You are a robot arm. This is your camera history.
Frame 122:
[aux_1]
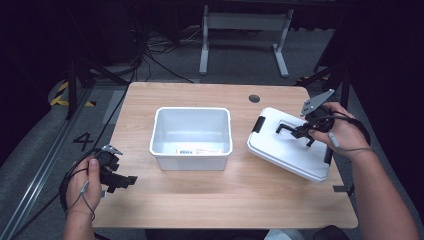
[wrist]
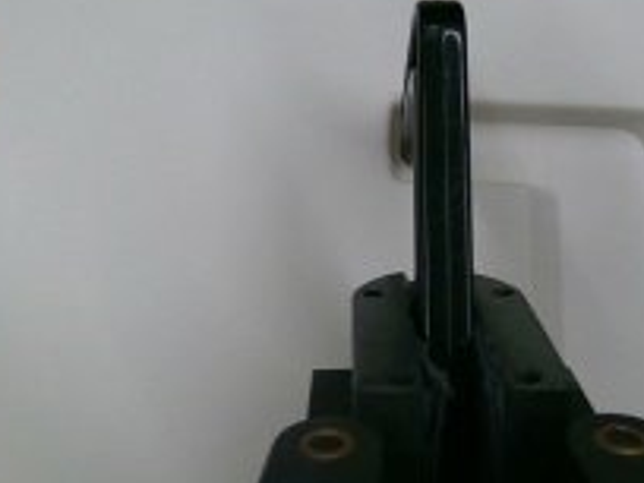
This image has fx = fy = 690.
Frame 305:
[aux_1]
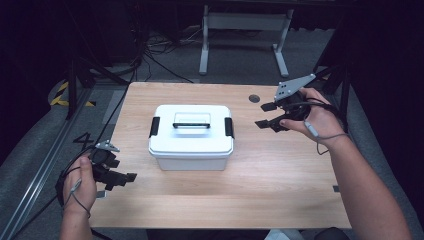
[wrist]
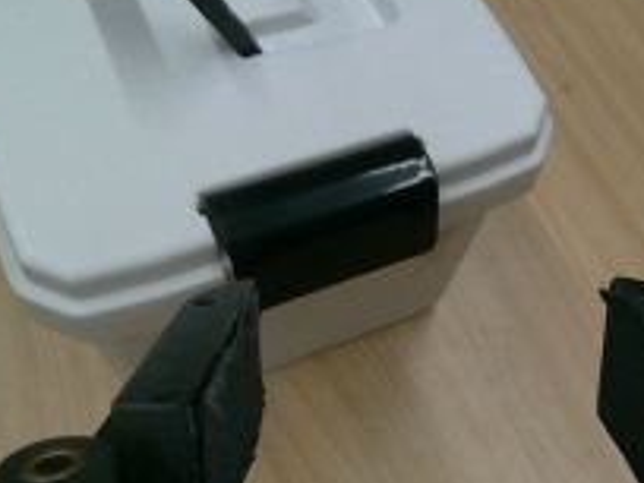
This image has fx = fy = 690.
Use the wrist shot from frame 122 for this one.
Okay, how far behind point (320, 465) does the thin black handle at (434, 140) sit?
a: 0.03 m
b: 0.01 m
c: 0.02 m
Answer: a
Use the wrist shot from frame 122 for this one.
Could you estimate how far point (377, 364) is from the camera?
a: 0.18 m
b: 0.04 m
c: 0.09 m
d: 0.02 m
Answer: c
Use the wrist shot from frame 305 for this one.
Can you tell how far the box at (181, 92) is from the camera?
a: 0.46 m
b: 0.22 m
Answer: b
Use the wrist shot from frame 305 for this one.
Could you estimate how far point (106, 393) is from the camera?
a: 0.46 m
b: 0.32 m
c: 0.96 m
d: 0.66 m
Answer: b
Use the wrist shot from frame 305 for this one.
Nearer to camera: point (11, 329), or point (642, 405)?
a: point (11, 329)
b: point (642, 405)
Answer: b
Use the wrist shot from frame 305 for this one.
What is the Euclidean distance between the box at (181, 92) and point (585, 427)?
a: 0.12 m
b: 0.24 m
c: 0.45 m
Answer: b
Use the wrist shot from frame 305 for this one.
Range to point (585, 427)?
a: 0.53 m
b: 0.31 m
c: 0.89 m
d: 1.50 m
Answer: b
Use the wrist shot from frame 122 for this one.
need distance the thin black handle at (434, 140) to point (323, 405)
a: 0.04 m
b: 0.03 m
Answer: a
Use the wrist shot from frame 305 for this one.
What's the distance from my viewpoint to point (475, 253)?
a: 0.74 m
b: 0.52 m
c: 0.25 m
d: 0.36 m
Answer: d
